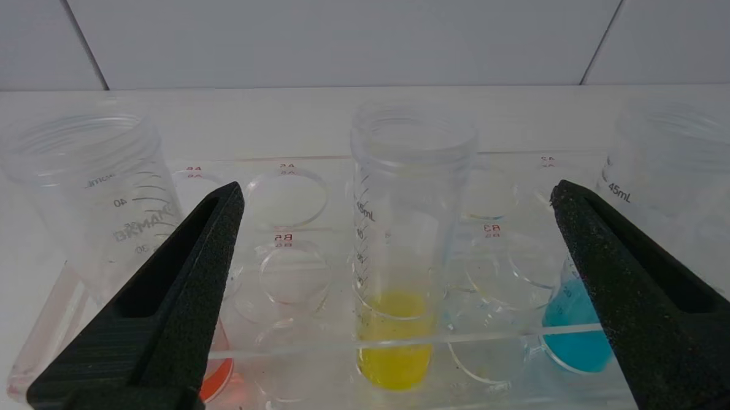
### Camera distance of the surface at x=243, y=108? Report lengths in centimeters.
30.9 cm.

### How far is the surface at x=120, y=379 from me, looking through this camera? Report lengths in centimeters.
6.2 cm.

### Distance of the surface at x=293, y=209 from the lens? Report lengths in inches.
9.6 in.

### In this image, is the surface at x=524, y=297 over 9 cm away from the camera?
Yes.

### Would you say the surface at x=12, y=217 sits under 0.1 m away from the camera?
No.

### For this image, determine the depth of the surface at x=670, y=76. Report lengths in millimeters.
345 mm.

